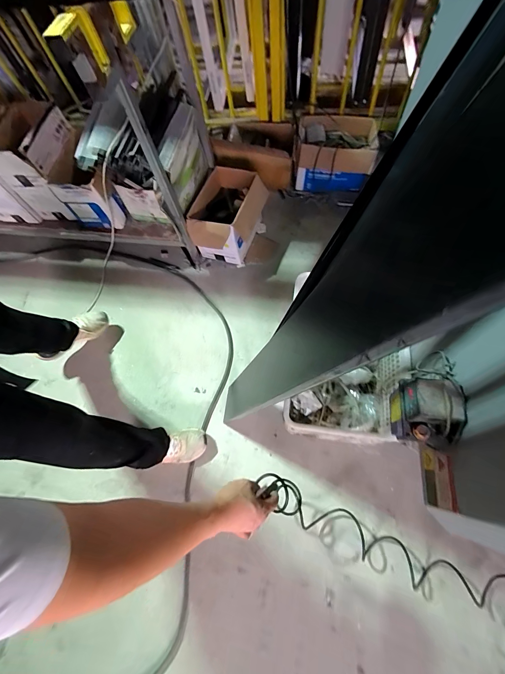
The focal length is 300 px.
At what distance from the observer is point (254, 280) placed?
1368 mm

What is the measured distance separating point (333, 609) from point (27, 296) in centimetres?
181.9

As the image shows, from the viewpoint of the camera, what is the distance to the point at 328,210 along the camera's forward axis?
4.929ft

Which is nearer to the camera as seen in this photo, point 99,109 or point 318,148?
point 99,109

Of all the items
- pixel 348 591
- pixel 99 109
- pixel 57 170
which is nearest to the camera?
pixel 348 591

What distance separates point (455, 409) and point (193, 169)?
4.233 ft

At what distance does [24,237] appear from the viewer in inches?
60.37

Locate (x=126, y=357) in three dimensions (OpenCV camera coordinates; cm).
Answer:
(-54.3, 8.7, 128.3)

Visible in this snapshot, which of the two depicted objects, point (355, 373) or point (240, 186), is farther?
point (240, 186)

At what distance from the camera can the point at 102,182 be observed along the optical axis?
116.2cm

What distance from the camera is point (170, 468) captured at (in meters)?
1.079

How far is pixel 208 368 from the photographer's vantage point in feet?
4.055

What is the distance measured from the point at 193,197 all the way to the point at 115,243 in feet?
1.538

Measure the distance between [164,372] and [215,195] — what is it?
0.842m

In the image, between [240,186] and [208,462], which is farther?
[240,186]

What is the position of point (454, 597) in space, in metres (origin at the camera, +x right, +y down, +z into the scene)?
(0.632, 0.814, 0.931)

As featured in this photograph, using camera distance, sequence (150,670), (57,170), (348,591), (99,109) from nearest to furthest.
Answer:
(150,670)
(348,591)
(99,109)
(57,170)

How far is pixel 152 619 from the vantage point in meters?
0.915

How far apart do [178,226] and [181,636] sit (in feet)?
4.571

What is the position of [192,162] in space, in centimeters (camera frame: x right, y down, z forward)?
(-25.5, -74.1, 126.6)

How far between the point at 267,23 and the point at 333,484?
2001mm

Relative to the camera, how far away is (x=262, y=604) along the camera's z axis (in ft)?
3.027

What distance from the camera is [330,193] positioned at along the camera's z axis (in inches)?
59.61
